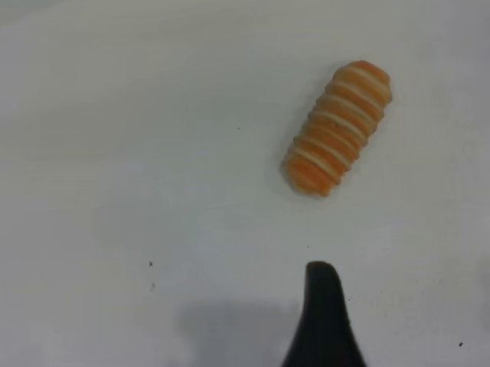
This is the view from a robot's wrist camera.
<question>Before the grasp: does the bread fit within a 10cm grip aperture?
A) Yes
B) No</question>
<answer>A)</answer>
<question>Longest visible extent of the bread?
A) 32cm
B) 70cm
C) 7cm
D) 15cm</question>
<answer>D)</answer>
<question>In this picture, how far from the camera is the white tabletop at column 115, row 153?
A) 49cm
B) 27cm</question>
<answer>A)</answer>
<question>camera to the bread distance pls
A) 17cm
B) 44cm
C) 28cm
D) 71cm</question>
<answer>B)</answer>
